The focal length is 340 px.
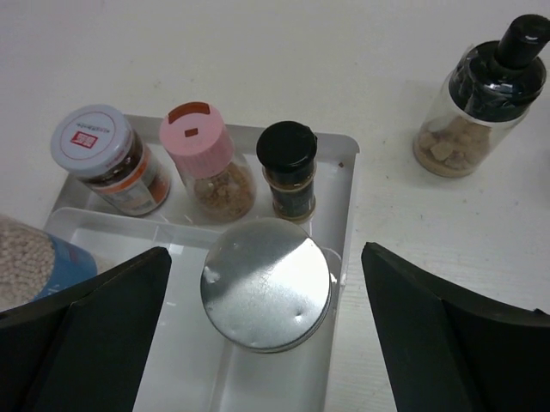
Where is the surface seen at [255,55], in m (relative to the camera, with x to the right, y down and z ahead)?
(-0.025, -0.187, 0.410)

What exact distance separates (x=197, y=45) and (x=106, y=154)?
243mm

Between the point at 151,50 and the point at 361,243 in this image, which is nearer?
the point at 361,243

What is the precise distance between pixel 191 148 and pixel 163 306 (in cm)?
14.8

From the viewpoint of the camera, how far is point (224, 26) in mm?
436

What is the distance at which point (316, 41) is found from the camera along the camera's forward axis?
40.9 centimetres

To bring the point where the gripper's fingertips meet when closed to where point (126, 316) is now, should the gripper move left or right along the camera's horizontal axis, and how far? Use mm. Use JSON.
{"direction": "left", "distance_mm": 43}

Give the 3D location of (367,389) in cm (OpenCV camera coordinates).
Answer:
(7.0, 13.9, 25.8)

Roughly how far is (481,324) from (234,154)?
0.734ft

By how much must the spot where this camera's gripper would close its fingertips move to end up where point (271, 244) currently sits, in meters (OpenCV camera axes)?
(0.003, -0.004, 0.001)

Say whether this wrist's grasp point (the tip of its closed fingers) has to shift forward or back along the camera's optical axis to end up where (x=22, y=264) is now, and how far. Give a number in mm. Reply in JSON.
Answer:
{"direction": "forward", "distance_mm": 49}

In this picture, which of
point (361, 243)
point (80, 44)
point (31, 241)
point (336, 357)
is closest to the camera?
point (31, 241)

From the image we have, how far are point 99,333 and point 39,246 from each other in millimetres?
161

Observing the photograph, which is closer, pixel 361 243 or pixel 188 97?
pixel 361 243

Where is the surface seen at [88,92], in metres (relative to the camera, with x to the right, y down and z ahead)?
(-0.231, -0.144, 0.412)

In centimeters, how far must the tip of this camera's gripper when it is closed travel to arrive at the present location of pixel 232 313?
2.9

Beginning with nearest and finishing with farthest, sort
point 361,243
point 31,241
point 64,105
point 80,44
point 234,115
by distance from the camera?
point 31,241 → point 361,243 → point 234,115 → point 64,105 → point 80,44

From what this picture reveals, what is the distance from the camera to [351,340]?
27.3cm

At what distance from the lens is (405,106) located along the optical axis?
1.180 feet

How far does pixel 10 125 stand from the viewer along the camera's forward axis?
1.320 ft

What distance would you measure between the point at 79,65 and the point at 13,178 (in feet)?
0.554

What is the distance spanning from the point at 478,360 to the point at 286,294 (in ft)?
0.284

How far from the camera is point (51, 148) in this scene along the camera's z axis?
258 mm

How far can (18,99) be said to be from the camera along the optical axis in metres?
0.419

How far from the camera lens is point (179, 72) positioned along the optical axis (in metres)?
0.410

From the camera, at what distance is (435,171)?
319 mm

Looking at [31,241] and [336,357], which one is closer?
[31,241]
